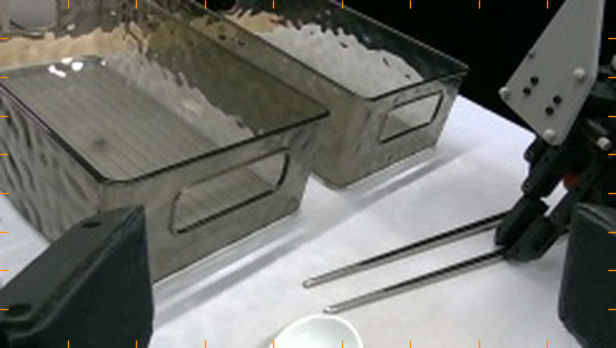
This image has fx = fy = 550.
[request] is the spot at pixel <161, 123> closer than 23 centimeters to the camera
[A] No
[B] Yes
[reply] [A]
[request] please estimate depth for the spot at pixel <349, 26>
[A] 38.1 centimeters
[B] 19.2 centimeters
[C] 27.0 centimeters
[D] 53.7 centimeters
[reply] [D]
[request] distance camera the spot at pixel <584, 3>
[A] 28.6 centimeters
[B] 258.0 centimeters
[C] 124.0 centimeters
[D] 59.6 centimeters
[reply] [A]
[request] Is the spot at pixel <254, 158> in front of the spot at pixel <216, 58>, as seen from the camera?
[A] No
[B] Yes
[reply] [B]
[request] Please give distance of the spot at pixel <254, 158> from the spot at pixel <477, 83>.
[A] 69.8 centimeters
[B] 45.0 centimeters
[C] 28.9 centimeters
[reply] [A]
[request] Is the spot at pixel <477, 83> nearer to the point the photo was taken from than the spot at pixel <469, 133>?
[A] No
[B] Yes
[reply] [A]
